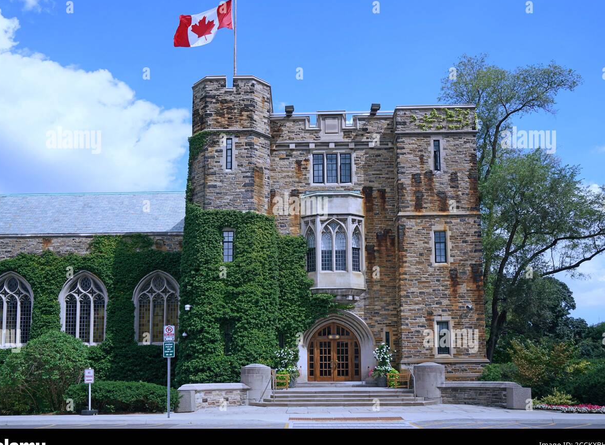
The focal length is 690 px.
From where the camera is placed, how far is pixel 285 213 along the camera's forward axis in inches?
1128

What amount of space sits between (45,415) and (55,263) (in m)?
9.10

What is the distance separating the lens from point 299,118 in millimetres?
29304

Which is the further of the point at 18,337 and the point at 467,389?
the point at 18,337

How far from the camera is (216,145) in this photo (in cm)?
2782

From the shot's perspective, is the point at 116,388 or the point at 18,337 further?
the point at 18,337

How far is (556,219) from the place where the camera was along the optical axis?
28726mm

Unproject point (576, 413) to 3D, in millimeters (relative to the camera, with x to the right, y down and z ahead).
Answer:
(8093, 5652, 20446)

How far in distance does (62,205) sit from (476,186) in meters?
19.5

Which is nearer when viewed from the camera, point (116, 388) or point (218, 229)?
point (116, 388)

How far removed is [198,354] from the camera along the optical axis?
25931 millimetres

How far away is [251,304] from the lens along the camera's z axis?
26.3 m

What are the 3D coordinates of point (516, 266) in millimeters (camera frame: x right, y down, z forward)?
(9769, 2005, 31699)

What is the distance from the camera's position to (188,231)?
90.0 feet

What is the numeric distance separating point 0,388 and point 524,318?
21999 millimetres

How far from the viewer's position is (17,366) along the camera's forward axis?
24.8 meters

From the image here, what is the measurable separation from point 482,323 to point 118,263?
50.2ft

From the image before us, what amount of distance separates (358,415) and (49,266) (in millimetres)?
16107

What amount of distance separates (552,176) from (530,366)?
30.9 ft

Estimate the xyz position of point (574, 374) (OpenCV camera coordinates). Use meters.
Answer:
(9.46, 5.31, 24.10)

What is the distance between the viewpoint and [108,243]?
97.9ft
